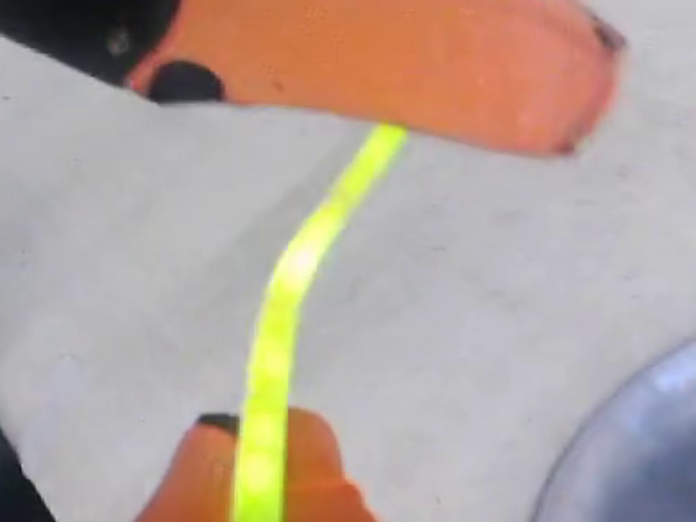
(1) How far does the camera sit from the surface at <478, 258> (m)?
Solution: 0.438
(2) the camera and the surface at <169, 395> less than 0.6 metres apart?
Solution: Yes
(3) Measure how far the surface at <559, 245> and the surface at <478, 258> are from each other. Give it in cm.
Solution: 3.7
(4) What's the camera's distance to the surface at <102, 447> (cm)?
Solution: 44.7
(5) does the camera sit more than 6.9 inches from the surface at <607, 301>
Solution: Yes
